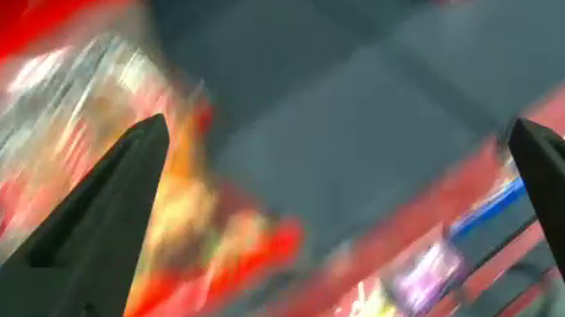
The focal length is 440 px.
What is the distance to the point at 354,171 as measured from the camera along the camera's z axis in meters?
0.333

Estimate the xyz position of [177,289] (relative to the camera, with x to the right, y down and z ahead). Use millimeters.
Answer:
(-67, 85, 294)

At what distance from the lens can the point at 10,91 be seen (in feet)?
0.953

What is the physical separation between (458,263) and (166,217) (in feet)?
1.733

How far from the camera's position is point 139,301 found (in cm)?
29.0

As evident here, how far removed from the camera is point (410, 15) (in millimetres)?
403

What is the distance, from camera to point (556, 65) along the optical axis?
1.083 ft

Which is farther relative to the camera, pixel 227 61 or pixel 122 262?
pixel 227 61

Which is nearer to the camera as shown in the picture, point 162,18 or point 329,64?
point 329,64

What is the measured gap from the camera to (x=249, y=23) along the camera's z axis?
45.7 cm

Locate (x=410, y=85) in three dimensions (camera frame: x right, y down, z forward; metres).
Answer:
(0.105, -0.060, 0.361)

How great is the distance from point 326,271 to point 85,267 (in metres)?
0.234

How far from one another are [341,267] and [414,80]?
0.552ft

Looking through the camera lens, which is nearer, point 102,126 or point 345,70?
point 102,126

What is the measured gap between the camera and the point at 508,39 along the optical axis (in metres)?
0.357

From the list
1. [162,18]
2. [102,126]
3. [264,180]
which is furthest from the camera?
[162,18]

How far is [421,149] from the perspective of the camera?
1.073 feet

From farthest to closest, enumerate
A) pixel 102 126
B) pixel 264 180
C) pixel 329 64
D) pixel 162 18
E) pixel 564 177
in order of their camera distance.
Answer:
pixel 162 18 → pixel 329 64 → pixel 264 180 → pixel 102 126 → pixel 564 177

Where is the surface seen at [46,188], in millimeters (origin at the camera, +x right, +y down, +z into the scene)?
(-152, 19, 300)

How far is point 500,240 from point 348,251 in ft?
1.584

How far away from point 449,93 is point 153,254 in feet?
0.811

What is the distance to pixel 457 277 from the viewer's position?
0.659 meters

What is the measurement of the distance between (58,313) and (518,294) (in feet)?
3.735
